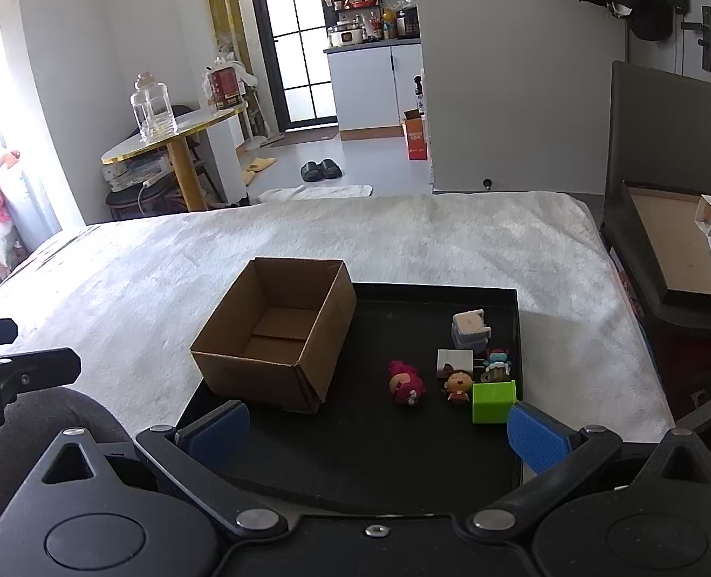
measured depth of the red-dressed doll at pixel (458, 386): 46.0 centimetres
depth at the green cube at pixel (495, 402): 40.5 centimetres
sensor-to-spot at (414, 75) distance: 258.2 centimetres
depth of the pink figurine at pixel (405, 381): 47.0 centimetres
further back: the spot at (326, 27) or the box at pixel (274, 342): the spot at (326, 27)
